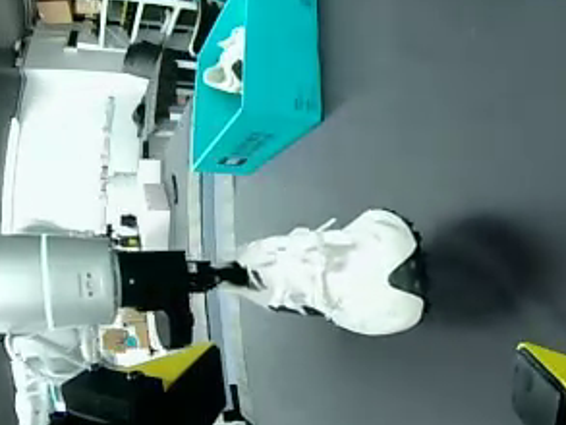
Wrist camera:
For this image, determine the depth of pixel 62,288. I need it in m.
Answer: 0.352
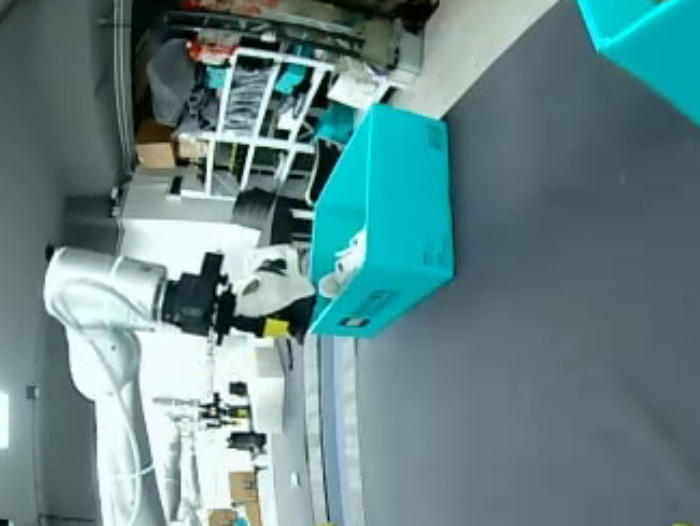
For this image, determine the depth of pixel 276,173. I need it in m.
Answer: 5.150
